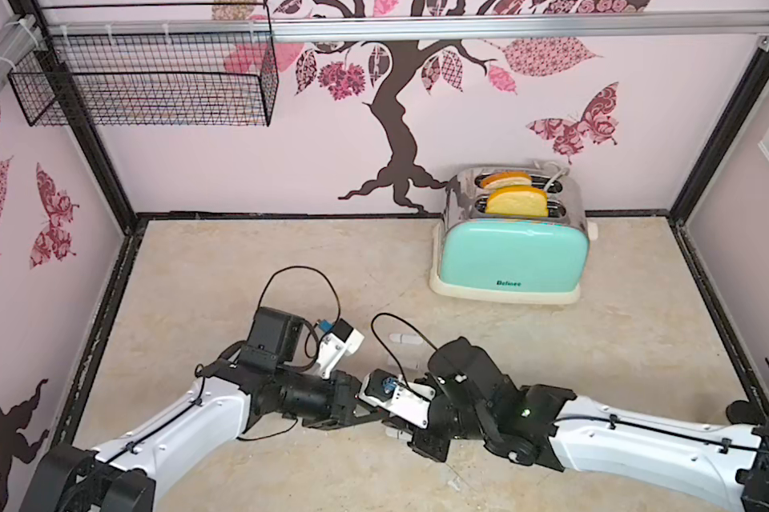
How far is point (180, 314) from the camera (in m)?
1.088
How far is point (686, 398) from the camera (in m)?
0.966
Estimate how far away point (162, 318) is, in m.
1.069
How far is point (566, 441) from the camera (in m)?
0.572
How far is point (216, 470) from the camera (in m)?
0.892
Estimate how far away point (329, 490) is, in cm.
87.5
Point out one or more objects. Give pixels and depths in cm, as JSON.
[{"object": "mint green toaster", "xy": [505, 237], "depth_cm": 97.1}]
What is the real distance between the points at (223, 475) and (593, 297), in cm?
72.8
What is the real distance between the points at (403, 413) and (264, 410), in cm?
17.1
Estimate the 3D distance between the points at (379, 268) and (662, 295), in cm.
54.4
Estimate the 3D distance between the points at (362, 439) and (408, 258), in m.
0.393
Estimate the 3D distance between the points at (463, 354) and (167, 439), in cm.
31.8
